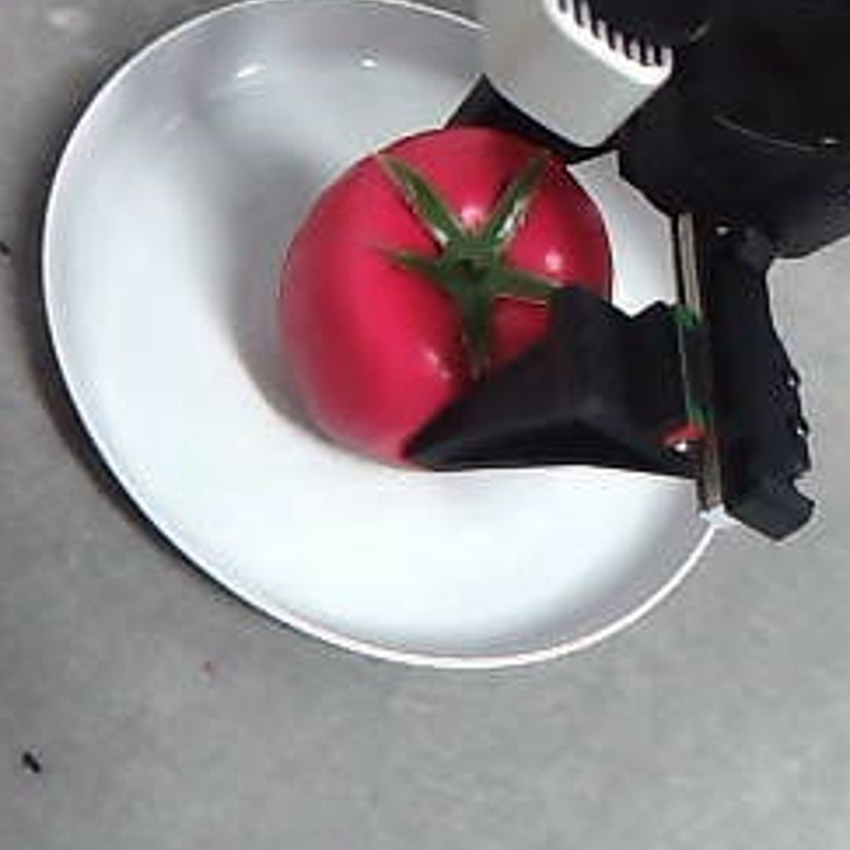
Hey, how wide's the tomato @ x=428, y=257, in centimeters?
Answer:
5.5 centimeters
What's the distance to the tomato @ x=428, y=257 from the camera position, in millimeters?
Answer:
353 millimeters
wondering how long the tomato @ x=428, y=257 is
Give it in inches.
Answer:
3.1 inches
